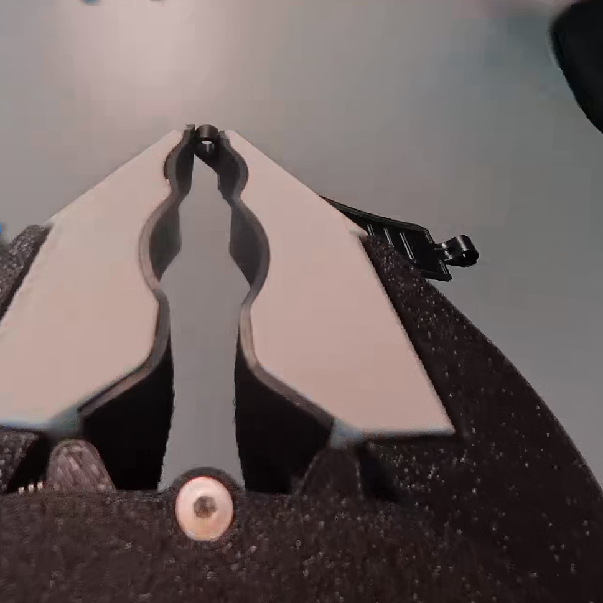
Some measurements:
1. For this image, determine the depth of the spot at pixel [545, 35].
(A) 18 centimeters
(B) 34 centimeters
B
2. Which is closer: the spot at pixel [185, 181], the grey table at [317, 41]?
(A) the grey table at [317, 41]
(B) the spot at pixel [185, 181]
B
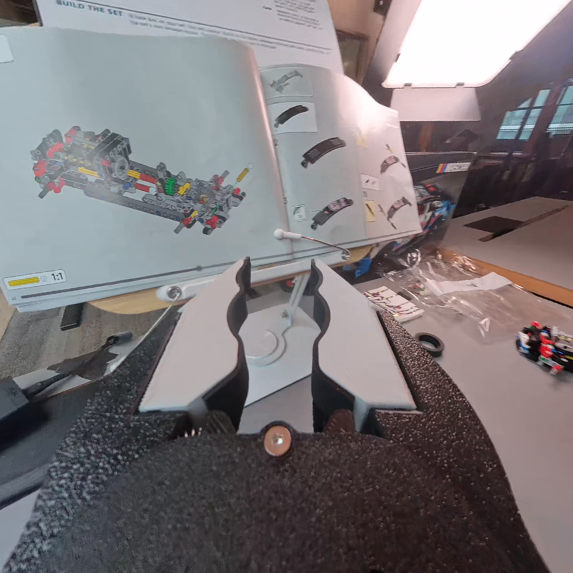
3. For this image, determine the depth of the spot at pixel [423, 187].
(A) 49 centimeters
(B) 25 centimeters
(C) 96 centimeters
A
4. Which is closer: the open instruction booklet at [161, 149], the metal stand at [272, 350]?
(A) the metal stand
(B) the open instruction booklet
B
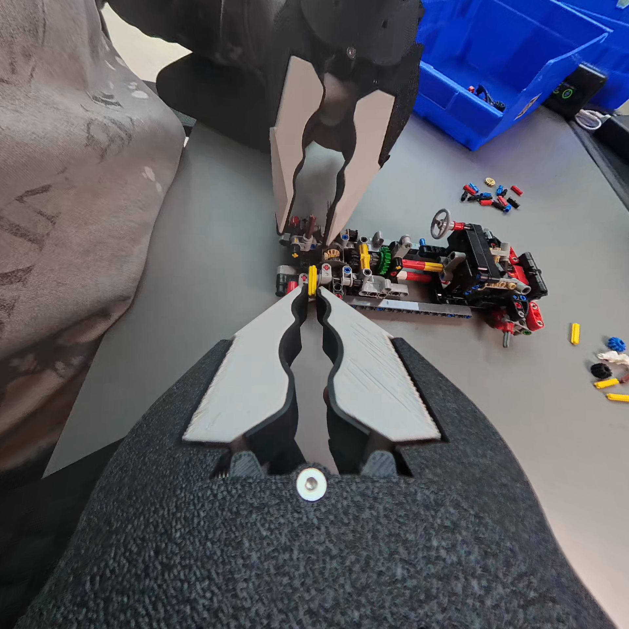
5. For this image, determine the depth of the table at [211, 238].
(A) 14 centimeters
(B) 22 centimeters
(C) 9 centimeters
B
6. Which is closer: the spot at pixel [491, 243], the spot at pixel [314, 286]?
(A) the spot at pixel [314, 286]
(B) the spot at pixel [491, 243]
A
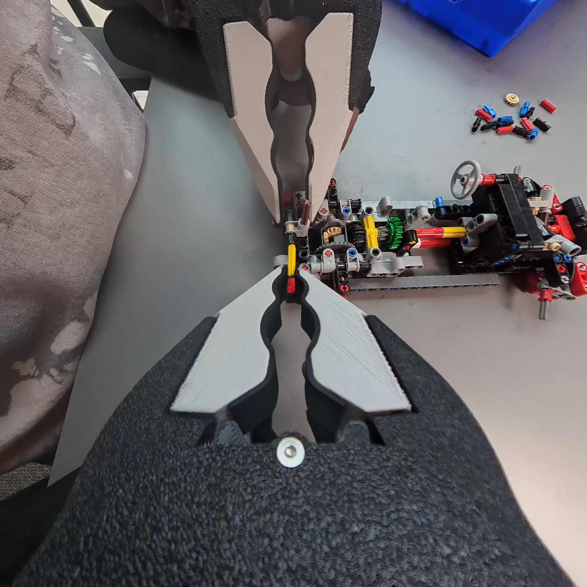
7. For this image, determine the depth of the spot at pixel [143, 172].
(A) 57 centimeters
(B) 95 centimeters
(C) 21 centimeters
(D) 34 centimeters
C
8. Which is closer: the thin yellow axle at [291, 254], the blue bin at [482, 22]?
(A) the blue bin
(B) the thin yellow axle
B
